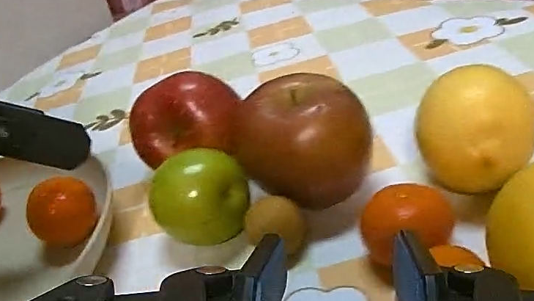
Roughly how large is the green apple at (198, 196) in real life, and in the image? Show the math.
Actual size ≈ 4.5 cm
Edges: (185, 242), (213, 149)
Size in pixels = √((213 - 185)² + (242 - 149)²) = 97 px
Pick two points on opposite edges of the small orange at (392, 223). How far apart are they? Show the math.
Actual size ≈ 3.7 cm
Edges: (362, 235), (449, 202)
Size in pixels = √((449 - 362)² + (235 - 202)²) = 93 px
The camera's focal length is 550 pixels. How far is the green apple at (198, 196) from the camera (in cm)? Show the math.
Distance from the camera = focal length × actual size / size in pixels = 550 × 4.5 / 97 = 25.5 cm
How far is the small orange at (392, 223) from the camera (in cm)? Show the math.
Distance from the camera = focal length × actual size / size in pixels = 550 × 3.7 / 93 = 21.9 cm
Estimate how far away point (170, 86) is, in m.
0.283
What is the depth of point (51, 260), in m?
0.256
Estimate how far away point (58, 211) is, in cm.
24.8
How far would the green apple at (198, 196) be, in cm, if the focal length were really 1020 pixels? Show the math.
Distance from the camera = focal length × actual size / size in pixels = 1020 × 4.5 / 97 = 47.3 cm
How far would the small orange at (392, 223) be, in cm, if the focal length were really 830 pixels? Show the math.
Distance from the camera = focal length × actual size / size in pixels = 830 × 3.7 / 93 = 33.0 cm
